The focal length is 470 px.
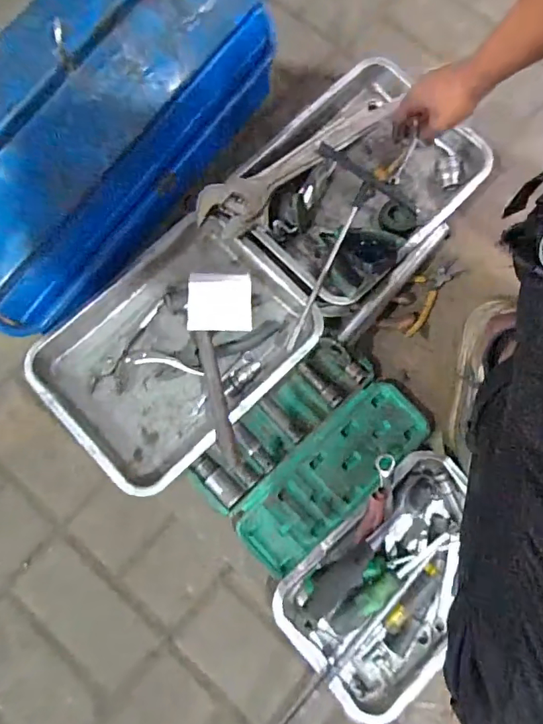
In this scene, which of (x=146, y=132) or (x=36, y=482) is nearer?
(x=146, y=132)

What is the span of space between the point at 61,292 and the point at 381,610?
57.7 cm

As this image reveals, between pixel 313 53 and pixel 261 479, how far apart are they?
749 mm

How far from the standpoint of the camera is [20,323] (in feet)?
1.95

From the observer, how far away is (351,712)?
0.57 meters

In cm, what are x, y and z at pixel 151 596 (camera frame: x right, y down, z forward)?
(-16.2, 31.7, 62.8)

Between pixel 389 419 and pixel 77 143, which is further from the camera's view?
pixel 389 419

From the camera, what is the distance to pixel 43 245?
0.58 m

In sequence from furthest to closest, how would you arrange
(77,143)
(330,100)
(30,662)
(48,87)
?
(330,100), (30,662), (77,143), (48,87)

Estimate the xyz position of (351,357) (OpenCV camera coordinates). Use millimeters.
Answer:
(113, -6, 651)

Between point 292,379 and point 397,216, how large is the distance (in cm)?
30.0

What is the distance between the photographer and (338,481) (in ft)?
2.10

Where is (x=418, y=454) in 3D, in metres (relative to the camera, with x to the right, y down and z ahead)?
(0.198, 0.126, 0.628)

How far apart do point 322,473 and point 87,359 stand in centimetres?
36.5

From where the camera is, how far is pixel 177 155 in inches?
24.64

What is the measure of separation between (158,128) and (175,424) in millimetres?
391

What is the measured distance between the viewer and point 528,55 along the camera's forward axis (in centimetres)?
48.1

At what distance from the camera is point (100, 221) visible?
1.990ft

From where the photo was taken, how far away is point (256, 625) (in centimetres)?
61.5

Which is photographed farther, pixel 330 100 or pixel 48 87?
pixel 330 100

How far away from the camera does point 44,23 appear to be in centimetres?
54.7

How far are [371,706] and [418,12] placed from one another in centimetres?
104.8

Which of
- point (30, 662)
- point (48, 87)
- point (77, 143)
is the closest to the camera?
point (48, 87)
